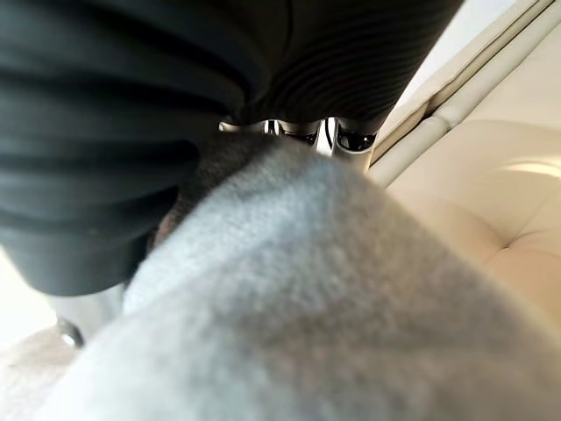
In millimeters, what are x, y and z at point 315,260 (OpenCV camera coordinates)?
(10, 10, 64)

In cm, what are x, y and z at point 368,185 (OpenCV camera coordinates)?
(2.8, -1.0, 7.8)

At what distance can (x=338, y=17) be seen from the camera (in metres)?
0.06

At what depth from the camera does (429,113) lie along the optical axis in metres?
0.56

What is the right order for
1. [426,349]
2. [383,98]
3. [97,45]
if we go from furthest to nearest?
[383,98] > [426,349] > [97,45]

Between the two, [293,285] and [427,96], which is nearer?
[293,285]

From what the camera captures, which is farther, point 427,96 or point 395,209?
point 427,96

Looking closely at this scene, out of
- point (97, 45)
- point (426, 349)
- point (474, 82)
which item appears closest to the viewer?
point (97, 45)

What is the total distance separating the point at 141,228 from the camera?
0.06m

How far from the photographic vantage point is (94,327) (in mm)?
76

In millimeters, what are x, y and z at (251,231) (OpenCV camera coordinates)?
(-6, 3, 67)

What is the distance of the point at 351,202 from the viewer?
72 millimetres

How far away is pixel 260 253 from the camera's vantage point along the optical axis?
0.213 ft

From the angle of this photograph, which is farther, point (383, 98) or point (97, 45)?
point (383, 98)

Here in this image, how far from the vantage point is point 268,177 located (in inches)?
2.91

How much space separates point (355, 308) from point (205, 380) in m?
0.04

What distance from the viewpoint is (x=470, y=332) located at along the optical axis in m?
0.06

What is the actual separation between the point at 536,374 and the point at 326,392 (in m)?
0.05

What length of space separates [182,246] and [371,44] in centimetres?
6.6

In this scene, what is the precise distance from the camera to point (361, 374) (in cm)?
5.3

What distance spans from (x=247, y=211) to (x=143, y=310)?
3.4 cm

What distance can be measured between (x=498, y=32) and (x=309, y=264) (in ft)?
2.78
